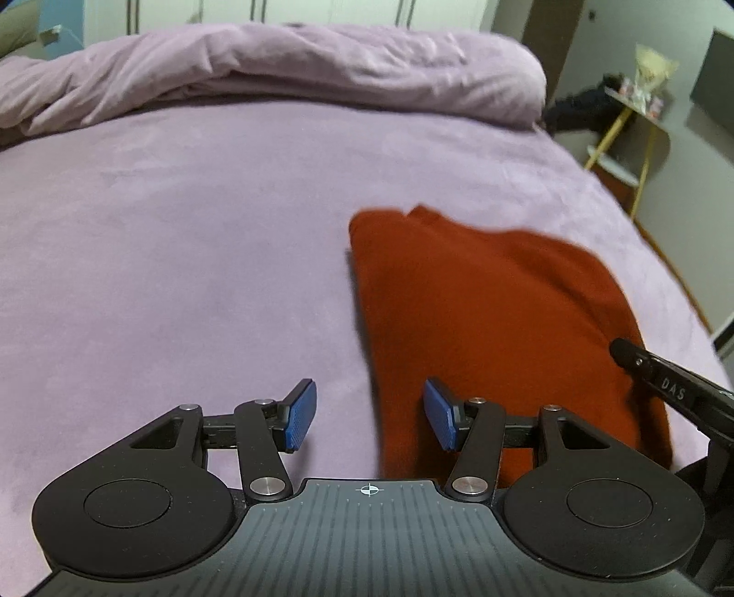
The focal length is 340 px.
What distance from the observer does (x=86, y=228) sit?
0.916ft

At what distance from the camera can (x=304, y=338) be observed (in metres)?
0.24

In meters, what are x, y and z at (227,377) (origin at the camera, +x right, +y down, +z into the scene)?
(-0.091, 0.048, 0.207)

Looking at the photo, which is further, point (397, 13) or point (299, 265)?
point (397, 13)

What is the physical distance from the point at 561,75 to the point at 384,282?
323.0 cm

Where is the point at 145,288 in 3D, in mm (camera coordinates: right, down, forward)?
(-185, -13, 243)

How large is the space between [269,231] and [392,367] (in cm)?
19.2

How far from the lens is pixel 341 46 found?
528 millimetres

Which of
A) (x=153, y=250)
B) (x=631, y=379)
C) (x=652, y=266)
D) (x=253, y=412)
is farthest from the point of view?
(x=652, y=266)

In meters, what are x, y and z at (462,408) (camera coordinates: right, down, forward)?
(0.031, 0.034, 0.107)

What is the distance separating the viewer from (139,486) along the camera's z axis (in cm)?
5.2

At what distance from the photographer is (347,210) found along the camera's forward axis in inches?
13.53

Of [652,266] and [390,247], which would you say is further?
[652,266]

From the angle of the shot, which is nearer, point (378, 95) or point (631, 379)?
point (631, 379)

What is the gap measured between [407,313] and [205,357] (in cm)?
13.8

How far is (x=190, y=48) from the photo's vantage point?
18.64 inches

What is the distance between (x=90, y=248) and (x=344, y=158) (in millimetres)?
331

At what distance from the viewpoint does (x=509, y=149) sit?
21.87 inches

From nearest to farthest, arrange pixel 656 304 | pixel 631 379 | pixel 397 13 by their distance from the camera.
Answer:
pixel 631 379
pixel 656 304
pixel 397 13

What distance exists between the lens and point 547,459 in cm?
6.6

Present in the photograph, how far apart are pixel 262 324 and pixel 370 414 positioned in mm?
101

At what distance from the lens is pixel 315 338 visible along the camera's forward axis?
9.36 inches

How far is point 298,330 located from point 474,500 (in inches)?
7.69
